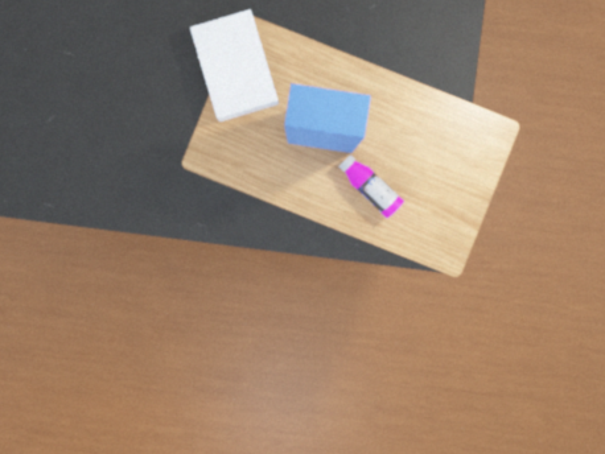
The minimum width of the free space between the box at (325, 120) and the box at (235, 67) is 28 millimetres.
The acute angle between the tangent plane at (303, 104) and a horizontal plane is 0 degrees.
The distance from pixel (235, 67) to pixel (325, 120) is 260 millimetres.
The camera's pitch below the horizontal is 89 degrees.
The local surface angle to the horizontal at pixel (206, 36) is 0 degrees.
